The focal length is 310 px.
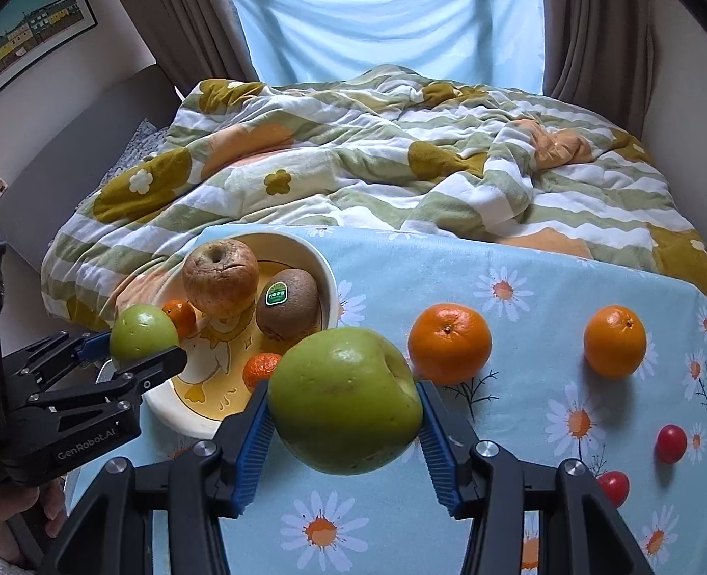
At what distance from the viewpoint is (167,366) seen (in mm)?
167

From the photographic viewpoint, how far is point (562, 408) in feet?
0.609

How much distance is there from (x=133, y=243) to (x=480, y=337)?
818mm

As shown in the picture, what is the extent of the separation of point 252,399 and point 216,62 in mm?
1533

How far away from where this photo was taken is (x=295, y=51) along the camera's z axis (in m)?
1.144

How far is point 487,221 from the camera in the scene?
48.0 centimetres

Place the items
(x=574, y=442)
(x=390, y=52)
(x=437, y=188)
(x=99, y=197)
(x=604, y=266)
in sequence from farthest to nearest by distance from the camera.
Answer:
(x=390, y=52) → (x=99, y=197) → (x=437, y=188) → (x=604, y=266) → (x=574, y=442)

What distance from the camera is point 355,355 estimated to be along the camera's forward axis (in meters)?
0.091

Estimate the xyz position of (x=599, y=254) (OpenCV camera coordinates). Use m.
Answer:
(0.423, -0.065, 0.413)

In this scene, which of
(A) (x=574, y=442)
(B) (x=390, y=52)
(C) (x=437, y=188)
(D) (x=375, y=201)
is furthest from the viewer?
(B) (x=390, y=52)

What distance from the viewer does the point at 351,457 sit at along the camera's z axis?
0.273 ft

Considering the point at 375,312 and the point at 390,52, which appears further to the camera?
the point at 390,52

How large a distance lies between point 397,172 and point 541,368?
53.3 cm

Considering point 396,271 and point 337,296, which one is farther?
point 396,271

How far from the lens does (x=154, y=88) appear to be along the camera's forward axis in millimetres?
1044

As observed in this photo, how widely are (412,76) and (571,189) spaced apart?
0.713m

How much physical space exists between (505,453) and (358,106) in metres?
0.905

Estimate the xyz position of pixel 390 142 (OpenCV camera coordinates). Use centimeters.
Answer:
(8.6, -32.7, 65.3)

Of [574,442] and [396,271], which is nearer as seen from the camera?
[574,442]

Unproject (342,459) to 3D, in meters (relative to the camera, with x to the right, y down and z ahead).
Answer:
(-0.003, 0.052, 0.084)

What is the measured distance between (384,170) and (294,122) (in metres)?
0.320

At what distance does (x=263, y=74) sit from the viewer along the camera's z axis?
47.95 inches

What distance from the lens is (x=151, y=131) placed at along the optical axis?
1.040 m
